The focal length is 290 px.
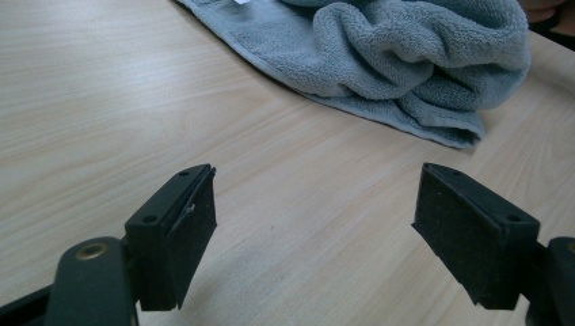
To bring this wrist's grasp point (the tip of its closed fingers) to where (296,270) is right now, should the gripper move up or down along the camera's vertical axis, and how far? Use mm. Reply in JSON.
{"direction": "down", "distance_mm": 44}

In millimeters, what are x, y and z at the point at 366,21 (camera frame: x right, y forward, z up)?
(63, 229, 111)

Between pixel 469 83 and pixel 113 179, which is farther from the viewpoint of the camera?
pixel 469 83

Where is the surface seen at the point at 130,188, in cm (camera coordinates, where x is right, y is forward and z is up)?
(-7.7, 14.5, -1.3)

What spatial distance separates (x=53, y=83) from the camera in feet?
0.578

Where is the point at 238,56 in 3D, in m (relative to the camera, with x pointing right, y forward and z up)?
(-0.039, 0.240, 0.087)

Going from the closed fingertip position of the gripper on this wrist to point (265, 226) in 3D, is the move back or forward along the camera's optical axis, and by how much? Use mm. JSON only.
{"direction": "forward", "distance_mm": 36}

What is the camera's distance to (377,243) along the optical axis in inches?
6.19

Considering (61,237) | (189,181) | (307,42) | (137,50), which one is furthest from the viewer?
(307,42)

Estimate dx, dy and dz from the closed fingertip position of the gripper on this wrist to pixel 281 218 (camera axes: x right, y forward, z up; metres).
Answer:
(-0.013, 0.041, -0.022)

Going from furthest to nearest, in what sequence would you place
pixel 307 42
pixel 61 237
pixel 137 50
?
pixel 307 42 > pixel 137 50 > pixel 61 237

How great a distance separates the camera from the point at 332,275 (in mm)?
140

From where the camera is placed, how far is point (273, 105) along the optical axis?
0.694ft

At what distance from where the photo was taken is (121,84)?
189 mm

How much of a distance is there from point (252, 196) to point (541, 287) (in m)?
0.121

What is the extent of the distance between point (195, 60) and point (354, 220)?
0.541ft

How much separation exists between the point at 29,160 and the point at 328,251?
0.153 meters

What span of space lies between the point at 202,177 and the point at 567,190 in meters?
0.281

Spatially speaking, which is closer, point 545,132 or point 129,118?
point 129,118

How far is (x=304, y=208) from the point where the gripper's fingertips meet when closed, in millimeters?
52

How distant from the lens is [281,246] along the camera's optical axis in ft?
0.470

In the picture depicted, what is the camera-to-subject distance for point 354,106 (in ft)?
0.758

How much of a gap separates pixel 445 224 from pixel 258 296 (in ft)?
0.266

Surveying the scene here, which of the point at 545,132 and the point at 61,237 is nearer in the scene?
the point at 61,237

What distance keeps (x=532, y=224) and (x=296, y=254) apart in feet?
0.320

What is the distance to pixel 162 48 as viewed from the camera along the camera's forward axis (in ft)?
0.733

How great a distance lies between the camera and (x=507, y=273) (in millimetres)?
67
